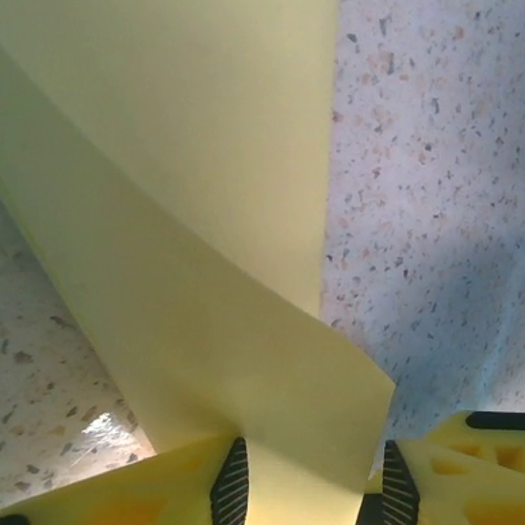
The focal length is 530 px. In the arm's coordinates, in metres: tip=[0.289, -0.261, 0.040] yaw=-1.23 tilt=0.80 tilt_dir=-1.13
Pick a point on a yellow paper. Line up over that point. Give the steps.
Yellow paper: at (138, 157)
Spot straight below the gripper: (233, 402)
Offset right in the image ≈ -0.012 m
Offset up in the image ≈ 0.051 m
Image right, in the arm's axes = (cos(yaw), sin(yaw)) = (cos(-1.23), sin(-1.23)) = (0.334, -0.942)
Image up, in the arm's axes = (-sin(yaw), cos(yaw)) = (0.942, 0.334)
Move = offset right · image right + offset up · image up = -0.012 · (0.334, -0.942) + 0.051 · (0.942, 0.334) = (0.044, 0.028) m
New position = tip + move = (0.289, -0.261) + (0.044, 0.028) = (0.333, -0.233) m
Length of the move = √(0.044² + 0.028²) = 0.052 m
Already lined up (within 0.02 m)? 0.052 ≥ 0.02, so no
